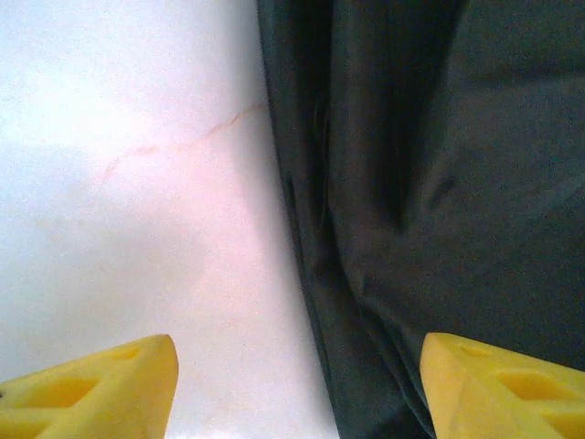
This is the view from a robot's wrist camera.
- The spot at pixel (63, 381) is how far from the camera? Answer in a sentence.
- The estimated depth of the spot at pixel (63, 381) from the camera is 72 millimetres.
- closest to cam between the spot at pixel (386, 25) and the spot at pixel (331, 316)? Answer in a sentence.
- Comparing how far the spot at pixel (386, 25) and the spot at pixel (331, 316) are from the camera, the nearer is the spot at pixel (386, 25).
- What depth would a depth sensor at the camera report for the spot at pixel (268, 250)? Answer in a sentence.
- The depth at the spot at pixel (268, 250) is 154 millimetres.
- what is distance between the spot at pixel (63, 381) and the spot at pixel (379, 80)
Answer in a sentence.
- A string stretched from the spot at pixel (63, 381) to the spot at pixel (379, 80) would measure 141 millimetres.
